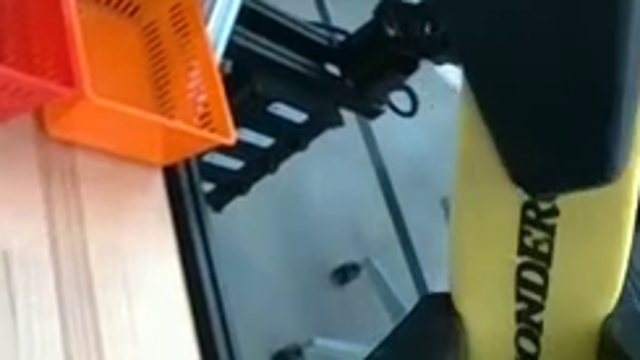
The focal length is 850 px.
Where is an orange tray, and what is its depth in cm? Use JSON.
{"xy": [158, 35], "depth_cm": 61.3}
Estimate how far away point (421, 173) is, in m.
2.89
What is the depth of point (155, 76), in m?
0.60
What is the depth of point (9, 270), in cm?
44.1
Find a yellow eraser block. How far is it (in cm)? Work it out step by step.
Location: (542, 246)
Endpoints: (453, 253), (625, 267)
Size in the image = sqrt((625 - 453)**2 + (267 - 253)**2) = 173 px
Actual size ~ 2.0 cm
Depth = focal length * actual size / size in the image = 850 * 2.0 / 173 = 9.8 cm
